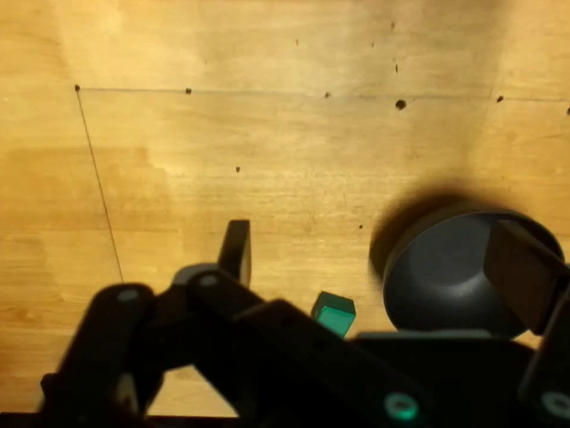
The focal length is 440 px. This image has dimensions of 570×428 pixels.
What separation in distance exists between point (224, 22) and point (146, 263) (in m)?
0.28

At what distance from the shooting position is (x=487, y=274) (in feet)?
0.53

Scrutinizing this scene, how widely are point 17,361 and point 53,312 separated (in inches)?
4.17

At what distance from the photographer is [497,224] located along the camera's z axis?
0.15 m

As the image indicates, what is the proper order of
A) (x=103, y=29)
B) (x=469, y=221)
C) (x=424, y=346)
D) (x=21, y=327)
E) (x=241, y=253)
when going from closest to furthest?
(x=424, y=346), (x=241, y=253), (x=103, y=29), (x=469, y=221), (x=21, y=327)

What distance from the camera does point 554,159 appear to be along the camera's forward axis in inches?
17.26

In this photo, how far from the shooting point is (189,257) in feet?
1.66

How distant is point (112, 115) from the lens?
43.0cm

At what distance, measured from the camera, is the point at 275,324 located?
0.09 m

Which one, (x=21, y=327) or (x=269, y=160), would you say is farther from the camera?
(x=21, y=327)

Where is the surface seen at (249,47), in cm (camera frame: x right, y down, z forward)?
(-3.2, -15.2, 40.0)

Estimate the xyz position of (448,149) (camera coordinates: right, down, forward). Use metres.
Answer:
(0.166, -0.065, 0.439)

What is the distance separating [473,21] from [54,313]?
56.6 cm

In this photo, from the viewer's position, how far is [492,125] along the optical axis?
1.397 ft

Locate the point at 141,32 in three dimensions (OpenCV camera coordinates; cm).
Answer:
(-12.9, -16.3, 39.5)

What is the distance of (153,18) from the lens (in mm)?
390

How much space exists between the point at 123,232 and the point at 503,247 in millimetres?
429

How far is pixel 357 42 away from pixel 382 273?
25.7cm

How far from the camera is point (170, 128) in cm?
43.5

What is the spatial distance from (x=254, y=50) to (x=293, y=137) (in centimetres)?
9.0

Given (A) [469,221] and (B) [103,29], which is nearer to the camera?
(B) [103,29]

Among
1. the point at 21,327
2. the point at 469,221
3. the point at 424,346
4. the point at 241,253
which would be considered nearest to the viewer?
the point at 424,346

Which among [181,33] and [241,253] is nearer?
[241,253]
